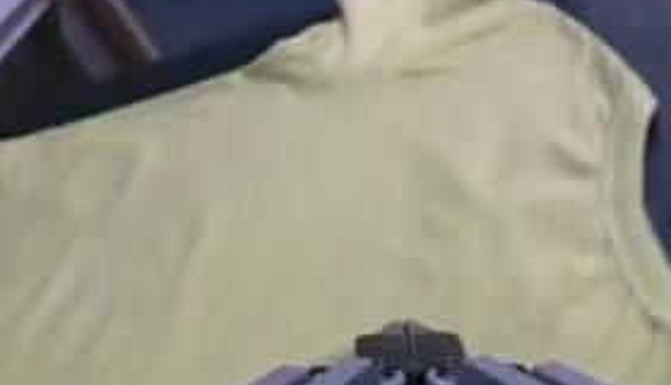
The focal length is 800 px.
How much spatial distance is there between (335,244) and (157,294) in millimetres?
112

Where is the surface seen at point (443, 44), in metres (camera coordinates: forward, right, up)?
(0.535, 0.074, 0.101)

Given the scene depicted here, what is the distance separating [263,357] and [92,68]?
3.792 ft

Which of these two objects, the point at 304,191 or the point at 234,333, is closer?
the point at 234,333

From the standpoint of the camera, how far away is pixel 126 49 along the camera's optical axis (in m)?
1.40

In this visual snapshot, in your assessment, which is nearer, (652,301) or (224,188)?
(652,301)

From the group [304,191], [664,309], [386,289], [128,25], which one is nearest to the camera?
[664,309]

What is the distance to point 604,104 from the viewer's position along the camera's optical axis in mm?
417

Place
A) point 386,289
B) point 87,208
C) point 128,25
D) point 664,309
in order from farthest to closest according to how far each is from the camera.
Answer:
point 128,25
point 87,208
point 386,289
point 664,309

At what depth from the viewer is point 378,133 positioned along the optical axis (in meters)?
0.49

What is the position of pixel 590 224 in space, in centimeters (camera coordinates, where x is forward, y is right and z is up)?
(36.2, 11.8, -1.5)

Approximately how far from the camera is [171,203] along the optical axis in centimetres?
53.2

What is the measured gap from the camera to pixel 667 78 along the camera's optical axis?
1.364ft

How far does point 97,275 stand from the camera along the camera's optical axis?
0.51m

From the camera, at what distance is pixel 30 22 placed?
1.26 metres

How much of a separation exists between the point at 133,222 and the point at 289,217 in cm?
12.8

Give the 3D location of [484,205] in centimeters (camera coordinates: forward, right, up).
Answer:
(40.2, 7.6, -0.6)

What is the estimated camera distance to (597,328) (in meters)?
0.32

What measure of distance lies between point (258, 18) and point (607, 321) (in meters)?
2.63

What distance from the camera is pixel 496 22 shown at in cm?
52.2

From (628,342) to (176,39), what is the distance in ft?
9.37

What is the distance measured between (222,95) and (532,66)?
0.830 ft

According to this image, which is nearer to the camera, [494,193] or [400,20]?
[494,193]
